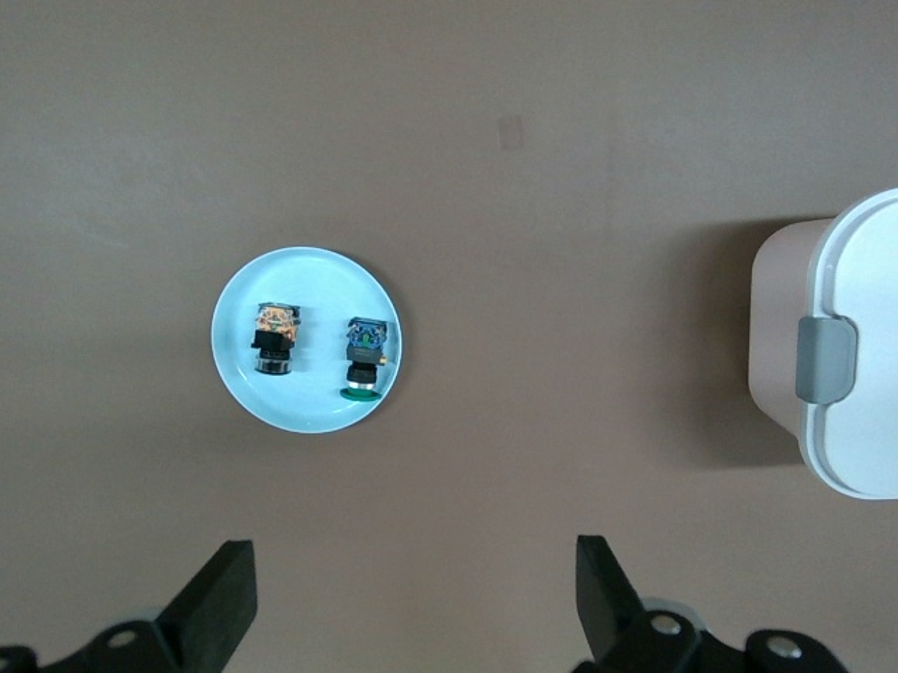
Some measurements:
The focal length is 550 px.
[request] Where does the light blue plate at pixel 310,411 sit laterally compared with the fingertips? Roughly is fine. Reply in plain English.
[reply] With respect to the gripper tips, the lateral displacement of the light blue plate is 5 inches left.
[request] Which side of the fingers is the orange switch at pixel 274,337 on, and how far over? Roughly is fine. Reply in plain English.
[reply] The arm's lateral step to align the jaws with the orange switch at pixel 274,337 is 6 inches left.
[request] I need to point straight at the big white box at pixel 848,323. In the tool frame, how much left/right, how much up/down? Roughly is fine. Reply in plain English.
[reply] Aligning the claw with the big white box at pixel 848,323 in the end effector's frame takes 12 inches right and 2 inches up.
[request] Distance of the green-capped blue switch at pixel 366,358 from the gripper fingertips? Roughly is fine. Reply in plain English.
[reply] The straight-line distance between the gripper tips and the green-capped blue switch at pixel 366,358 is 14 inches.
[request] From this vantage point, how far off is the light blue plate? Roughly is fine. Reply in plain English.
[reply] From the lens, the light blue plate is about 22 inches away.
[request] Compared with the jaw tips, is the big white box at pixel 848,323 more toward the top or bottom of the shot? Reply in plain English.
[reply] The big white box at pixel 848,323 is closer to the top edge than the jaw tips.
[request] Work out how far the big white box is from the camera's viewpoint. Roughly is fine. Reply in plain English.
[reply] The big white box has a depth from the camera of 15 inches.
